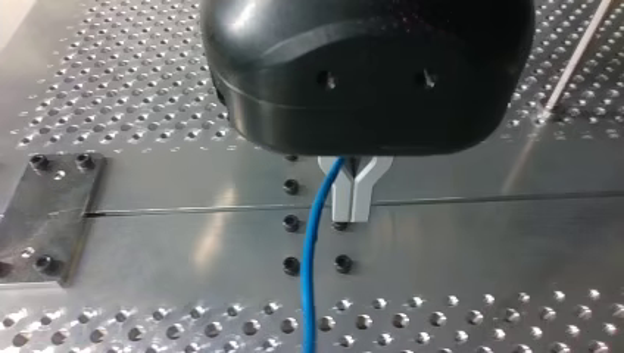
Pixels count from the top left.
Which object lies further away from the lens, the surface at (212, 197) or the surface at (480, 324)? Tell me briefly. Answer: The surface at (212, 197), by depth.
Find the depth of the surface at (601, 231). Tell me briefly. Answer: 0.278 m.
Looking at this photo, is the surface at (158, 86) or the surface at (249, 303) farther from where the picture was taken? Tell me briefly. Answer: The farther one is the surface at (158, 86).
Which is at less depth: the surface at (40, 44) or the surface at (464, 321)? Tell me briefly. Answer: the surface at (464, 321)
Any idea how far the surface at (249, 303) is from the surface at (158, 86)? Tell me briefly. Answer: Somewhere around 0.211 m.
